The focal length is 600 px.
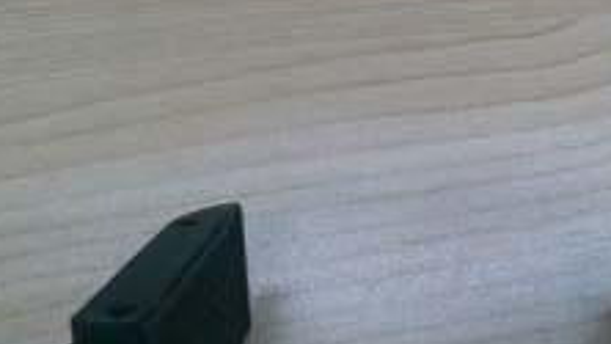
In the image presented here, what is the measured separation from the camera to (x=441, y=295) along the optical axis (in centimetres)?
10.8

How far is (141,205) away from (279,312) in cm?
3.7

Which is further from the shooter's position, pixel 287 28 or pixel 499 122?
pixel 287 28

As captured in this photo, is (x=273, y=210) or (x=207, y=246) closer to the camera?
(x=207, y=246)

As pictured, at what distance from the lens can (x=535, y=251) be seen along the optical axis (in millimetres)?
110

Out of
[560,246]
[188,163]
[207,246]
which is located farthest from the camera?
[188,163]

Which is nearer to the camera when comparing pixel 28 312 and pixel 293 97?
pixel 28 312

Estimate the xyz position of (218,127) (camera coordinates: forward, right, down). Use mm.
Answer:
(134, -18, -9)

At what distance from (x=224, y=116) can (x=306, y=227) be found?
0.033 m

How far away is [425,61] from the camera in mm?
138

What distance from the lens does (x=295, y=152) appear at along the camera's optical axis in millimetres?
129

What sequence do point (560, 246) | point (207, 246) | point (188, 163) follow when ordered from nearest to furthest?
point (207, 246) < point (560, 246) < point (188, 163)

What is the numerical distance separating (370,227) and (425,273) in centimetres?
1.5

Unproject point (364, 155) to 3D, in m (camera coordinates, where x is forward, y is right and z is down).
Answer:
(0.127, 0.013, -0.003)

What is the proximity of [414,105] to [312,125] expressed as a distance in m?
0.023

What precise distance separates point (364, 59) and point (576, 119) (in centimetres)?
5.0

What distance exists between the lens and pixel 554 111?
4.98 inches

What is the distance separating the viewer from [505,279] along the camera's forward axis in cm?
10.8

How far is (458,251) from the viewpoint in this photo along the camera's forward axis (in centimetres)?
11.2

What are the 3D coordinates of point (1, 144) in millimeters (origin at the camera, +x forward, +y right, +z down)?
(138, -64, -6)

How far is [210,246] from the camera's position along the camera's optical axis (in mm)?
80

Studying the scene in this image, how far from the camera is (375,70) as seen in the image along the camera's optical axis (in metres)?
0.138

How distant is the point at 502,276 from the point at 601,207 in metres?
0.026
